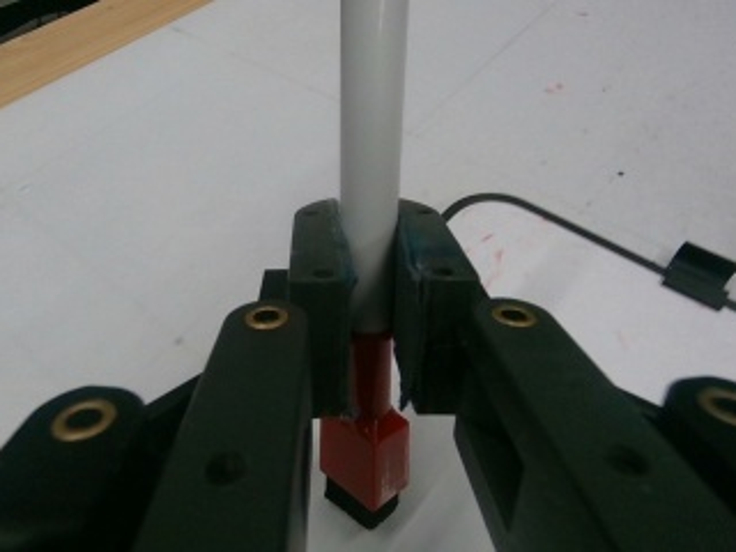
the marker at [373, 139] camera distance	8 cm.
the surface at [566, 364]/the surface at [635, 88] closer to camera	The surface at [566, 364].
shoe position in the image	No shoe visible.
